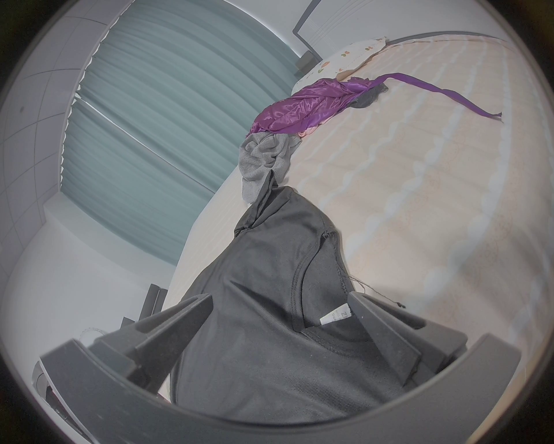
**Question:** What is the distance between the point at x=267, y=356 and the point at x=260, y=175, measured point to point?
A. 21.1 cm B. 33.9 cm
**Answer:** B.

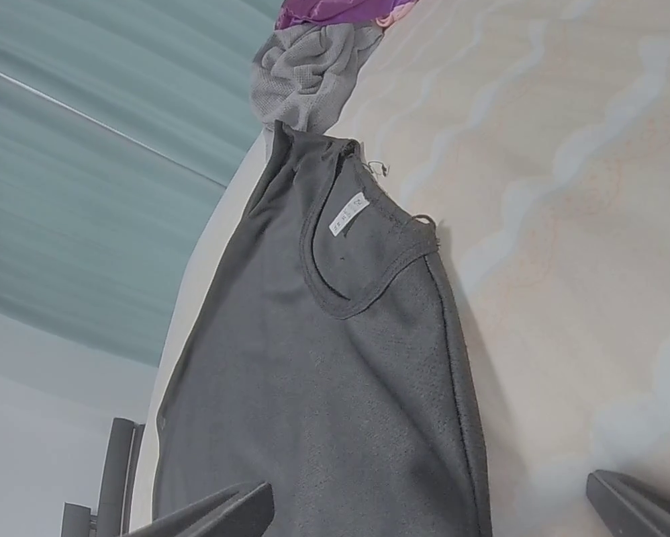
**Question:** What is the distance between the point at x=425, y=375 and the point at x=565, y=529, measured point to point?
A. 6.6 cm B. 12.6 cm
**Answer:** A.

